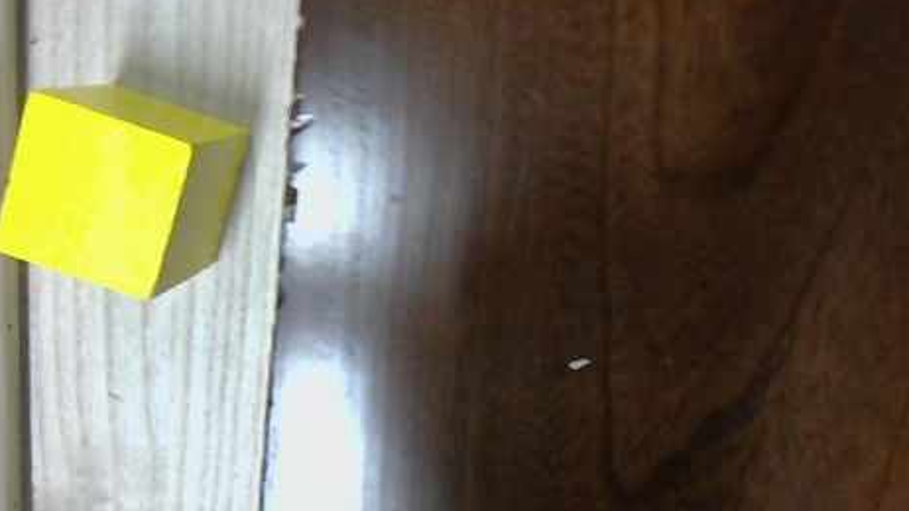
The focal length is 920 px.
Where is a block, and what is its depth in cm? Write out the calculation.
Position in the image: (121, 187)
Edge pixels: (92, 282), (145, 95)
Size in pixels = √((145 − 92)² + (282 − 95)²) = 194 px
Actual size ≈ 6.1 cm
Depth = focal length × actual size / size in pixels = 920 × 6.1 / 194 = 28.9 cm
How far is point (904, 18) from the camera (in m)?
0.227
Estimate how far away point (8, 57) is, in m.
0.293
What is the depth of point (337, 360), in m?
0.240
